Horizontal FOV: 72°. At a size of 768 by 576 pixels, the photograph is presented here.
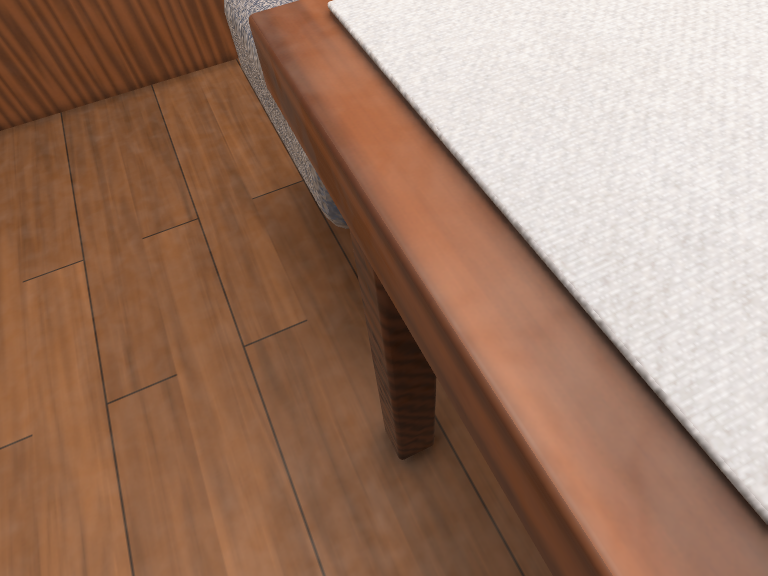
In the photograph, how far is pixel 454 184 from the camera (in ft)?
0.829

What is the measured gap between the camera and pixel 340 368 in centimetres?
103.7

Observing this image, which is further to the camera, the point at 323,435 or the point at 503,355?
the point at 323,435

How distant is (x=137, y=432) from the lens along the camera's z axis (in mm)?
987

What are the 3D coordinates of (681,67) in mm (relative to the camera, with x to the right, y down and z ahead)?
(160, -119, 283)

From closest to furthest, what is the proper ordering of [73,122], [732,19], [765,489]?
[765,489] < [732,19] < [73,122]

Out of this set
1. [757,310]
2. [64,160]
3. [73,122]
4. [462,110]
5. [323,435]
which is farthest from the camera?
[73,122]

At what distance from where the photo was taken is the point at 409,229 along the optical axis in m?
0.238

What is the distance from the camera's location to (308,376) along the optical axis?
1.032m

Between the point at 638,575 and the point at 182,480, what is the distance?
924 mm

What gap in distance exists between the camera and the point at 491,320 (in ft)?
0.680

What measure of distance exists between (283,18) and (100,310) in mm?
1005

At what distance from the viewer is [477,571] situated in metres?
0.817

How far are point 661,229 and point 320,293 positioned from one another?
962 mm

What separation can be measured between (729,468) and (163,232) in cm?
130.8

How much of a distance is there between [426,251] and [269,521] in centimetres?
79.5

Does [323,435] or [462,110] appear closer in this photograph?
[462,110]

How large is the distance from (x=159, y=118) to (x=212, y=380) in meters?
0.918

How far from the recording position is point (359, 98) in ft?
0.977

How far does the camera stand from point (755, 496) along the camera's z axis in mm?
158

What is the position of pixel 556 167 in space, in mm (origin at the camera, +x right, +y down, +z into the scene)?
(80, -56, 245)

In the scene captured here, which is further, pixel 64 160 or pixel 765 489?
pixel 64 160

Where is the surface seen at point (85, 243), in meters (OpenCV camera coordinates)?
(-0.727, -0.108, 1.280)
